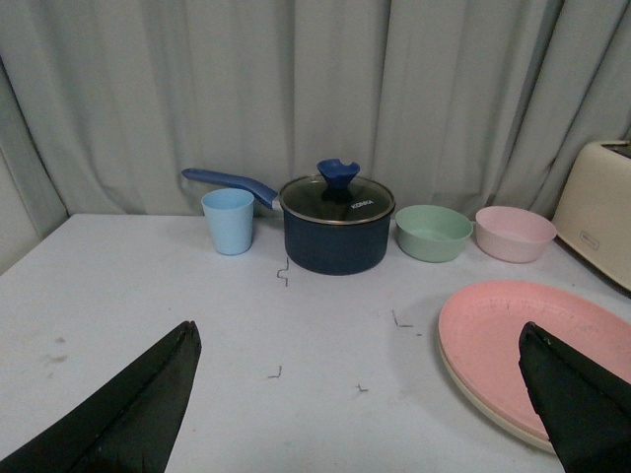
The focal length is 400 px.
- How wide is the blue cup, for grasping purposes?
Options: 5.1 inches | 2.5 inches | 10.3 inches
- 2.5 inches
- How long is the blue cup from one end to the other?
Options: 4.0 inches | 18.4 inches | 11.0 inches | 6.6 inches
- 4.0 inches
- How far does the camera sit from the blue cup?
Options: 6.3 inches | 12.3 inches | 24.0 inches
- 24.0 inches
